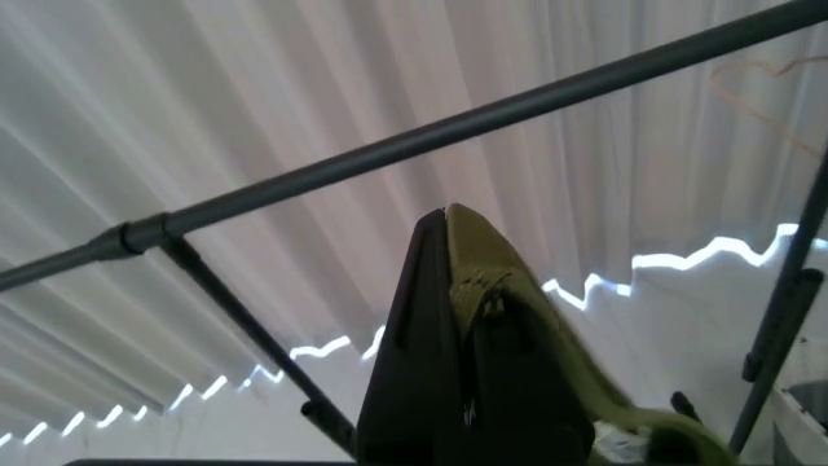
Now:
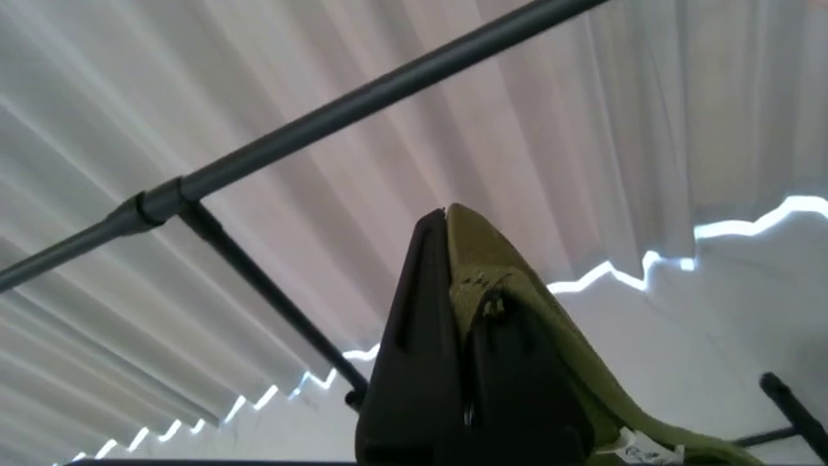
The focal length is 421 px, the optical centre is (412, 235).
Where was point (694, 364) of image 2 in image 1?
[619, 382]
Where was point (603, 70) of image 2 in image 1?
[565, 110]
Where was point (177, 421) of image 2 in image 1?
[118, 407]
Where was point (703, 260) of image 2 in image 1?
[638, 287]
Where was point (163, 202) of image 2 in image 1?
[146, 235]
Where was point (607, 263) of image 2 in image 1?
[553, 282]
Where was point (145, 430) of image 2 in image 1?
[81, 415]
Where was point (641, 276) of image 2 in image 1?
[581, 296]
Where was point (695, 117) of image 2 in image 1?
[641, 159]
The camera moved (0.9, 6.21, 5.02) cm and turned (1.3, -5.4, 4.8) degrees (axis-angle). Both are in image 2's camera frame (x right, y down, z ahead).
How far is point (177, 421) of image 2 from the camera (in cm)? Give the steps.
Match in image 1: (118, 407)
Lens distortion: small
Without the rotation = (118, 407) rotated by (-1.3, 5.4, -4.8) degrees = (186, 429)
Parallax in x = 186 - 177 = 9 px, too small to triangulate
Depth by eye ≈ 183.4 cm
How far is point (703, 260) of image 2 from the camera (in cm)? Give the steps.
Match in image 1: (638, 287)
Lens distortion: small
Without the rotation = (638, 287) rotated by (-1.3, 5.4, -4.8) degrees = (697, 278)
Parallax in y = 278 - 260 = 18 px
Pixels from centre = 278 - 235 = 43 px
Depth = (focal length · move down - pixels from centre · move ahead) / parallax = (421 · 6.21 - 43 · 5.02) / 18 = (2614.41 - 215.86) / 18 = 2398.55 / 18 = 133.3 cm
